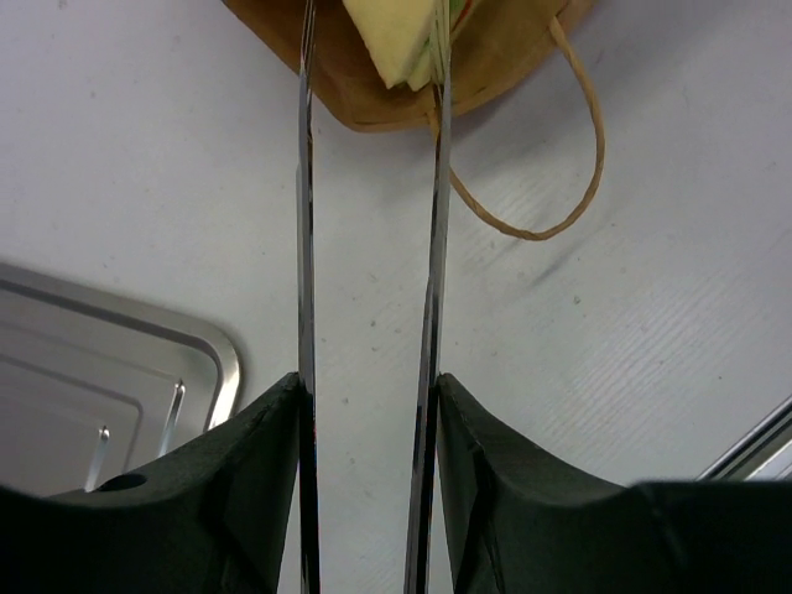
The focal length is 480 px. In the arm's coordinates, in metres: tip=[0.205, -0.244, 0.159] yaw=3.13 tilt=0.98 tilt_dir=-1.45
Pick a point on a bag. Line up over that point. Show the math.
Bag: at (510, 36)
Going straight down, the gripper lands at: (433, 372)
Offset right in the picture ≈ 0.048 m
Offset up in the picture ≈ 0.174 m
Picture right, in the arm's axes = (cos(yaw), sin(yaw)) = (cos(3.13), sin(3.13)) = (-1.000, 0.012)
Picture up, in the arm's axes = (-sin(yaw), cos(yaw)) = (-0.012, -1.000)
Move = offset right * picture right + offset up * picture up = 0.048 * (-1.000, 0.012) + 0.174 * (-0.012, -1.000) = (-0.050, -0.173) m
Target = tip + move = (0.205, -0.244) + (-0.050, -0.173) = (0.155, -0.417) m
Distance to move = sqrt((-0.050)^2 + (-0.173)^2) = 0.180 m
Lined up before the move (within 0.02 m)? 0.180 >= 0.02, so no
